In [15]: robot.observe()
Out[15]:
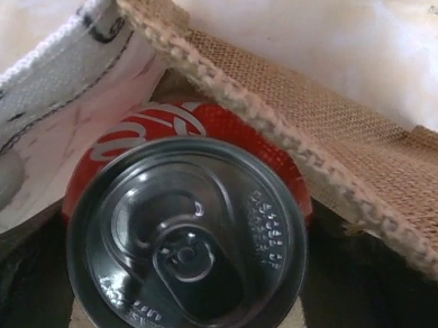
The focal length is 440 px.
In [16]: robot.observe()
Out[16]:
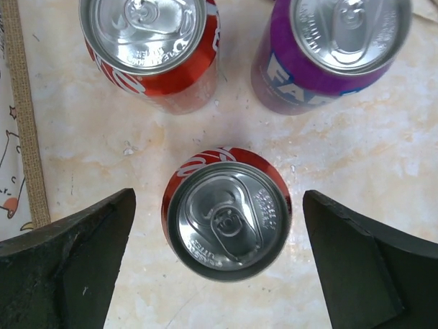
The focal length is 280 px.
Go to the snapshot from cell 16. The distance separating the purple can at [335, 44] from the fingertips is 4 inches.
